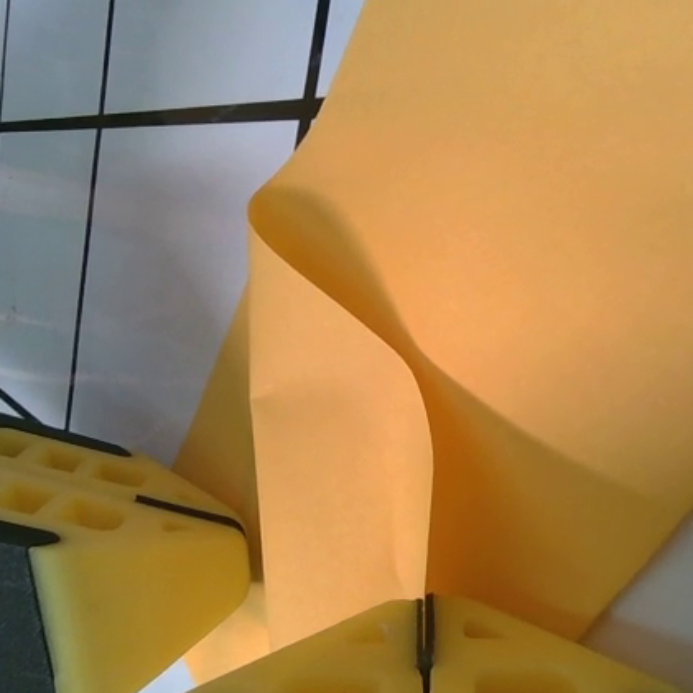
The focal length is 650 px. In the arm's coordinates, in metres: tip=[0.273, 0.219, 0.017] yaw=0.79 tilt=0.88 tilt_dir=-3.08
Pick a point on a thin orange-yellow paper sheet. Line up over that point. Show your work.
Thin orange-yellow paper sheet: pixel (568, 232)
Where the gripper would land: (460, 624)
Error right in the image: about 0.023 m
Error up in the image: about 0.055 m
Image right, in the arm's axes = (cos(yaw), sin(yaw)) = (cos(0.79), sin(0.79)) = (0.704, 0.710)
Image up, in the arm's axes = (-sin(yaw), cos(yaw)) = (-0.710, 0.704)
Move = error right * image right + error up * image up = 0.023 * (0.704, 0.710) + 0.055 * (-0.710, 0.704) = (-0.023, 0.055) m
New position = tip + move = (0.273, 0.219) + (-0.023, 0.055) = (0.250, 0.274) m
Distance to move = sqrt((-0.023)^2 + 0.055^2) = 0.060 m
Already lined up (within 0.02 m)? 0.060 >= 0.02, so no
